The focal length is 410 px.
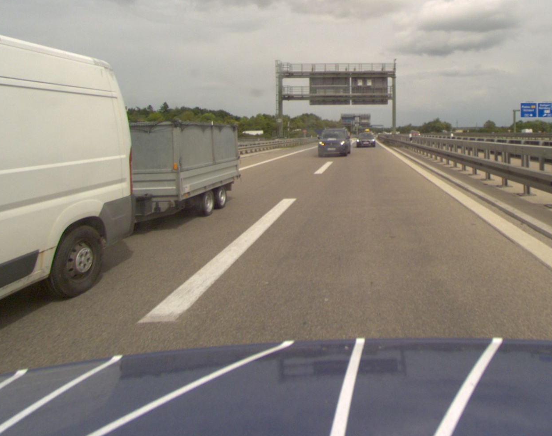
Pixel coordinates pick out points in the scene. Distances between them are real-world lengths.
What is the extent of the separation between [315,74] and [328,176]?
39.5 metres

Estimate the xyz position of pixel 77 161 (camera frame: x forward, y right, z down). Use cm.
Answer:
(445, -188, -59)

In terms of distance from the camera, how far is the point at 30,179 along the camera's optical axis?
3.93 metres

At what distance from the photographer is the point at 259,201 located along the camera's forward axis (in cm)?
1033

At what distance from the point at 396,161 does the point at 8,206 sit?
19.0 meters

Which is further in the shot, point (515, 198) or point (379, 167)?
point (379, 167)

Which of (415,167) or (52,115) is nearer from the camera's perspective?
(52,115)

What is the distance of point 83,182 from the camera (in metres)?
4.54

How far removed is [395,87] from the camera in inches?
1885

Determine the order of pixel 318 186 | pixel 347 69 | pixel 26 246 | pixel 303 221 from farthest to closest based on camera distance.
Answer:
1. pixel 347 69
2. pixel 318 186
3. pixel 303 221
4. pixel 26 246

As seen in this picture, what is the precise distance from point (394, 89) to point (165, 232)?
1826 inches

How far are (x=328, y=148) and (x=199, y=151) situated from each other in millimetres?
17480

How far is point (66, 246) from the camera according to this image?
14.5 ft

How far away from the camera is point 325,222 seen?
7.60 m

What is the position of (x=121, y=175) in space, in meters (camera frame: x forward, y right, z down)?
(5.13, -1.71, -0.52)

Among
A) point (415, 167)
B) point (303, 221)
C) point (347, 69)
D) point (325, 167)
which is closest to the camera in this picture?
point (303, 221)

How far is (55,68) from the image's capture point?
4.24m

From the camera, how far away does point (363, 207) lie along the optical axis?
8.65m

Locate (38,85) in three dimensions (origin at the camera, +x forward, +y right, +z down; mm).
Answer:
(4040, -2089, -1224)

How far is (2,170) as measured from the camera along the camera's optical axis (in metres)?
3.66

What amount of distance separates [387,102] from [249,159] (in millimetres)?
29159

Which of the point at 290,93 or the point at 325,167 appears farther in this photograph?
the point at 290,93

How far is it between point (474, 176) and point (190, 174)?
28.3 ft
